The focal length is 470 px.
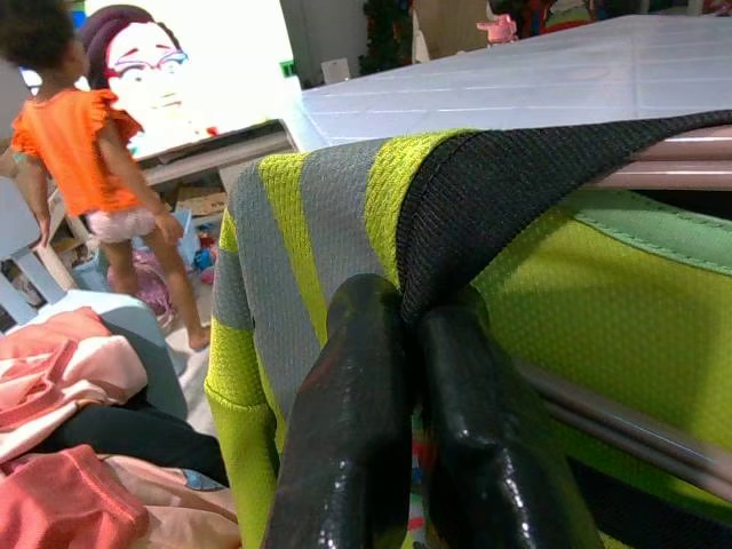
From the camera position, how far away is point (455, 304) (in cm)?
8.5

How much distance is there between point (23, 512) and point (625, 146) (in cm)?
33.1

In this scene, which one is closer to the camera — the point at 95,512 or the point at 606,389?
the point at 606,389

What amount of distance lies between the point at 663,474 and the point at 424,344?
0.066 m

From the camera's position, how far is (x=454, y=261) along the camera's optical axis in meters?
0.086

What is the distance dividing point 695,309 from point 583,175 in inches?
1.40

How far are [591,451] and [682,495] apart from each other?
1.9cm

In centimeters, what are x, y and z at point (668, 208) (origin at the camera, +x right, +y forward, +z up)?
(5.6, 8.5, 1.2)

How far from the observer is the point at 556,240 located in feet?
0.308

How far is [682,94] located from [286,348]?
529mm

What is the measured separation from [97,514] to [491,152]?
0.311m

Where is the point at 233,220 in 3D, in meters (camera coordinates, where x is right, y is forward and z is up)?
(-0.039, 0.131, 0.015)

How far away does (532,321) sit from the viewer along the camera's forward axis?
10.1 cm

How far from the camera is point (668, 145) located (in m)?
0.076

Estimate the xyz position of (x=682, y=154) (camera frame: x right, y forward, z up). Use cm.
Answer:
(5.2, 7.7, 2.0)

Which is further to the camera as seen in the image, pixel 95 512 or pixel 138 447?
pixel 138 447

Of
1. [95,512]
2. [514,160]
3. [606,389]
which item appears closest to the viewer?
[514,160]

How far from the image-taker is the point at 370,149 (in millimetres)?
101

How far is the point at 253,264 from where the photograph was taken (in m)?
0.132

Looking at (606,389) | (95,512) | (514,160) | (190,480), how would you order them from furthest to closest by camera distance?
(190,480) → (95,512) → (606,389) → (514,160)

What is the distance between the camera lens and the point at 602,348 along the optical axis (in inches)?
3.90

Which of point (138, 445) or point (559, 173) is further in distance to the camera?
point (138, 445)

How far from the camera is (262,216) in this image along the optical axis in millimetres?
125
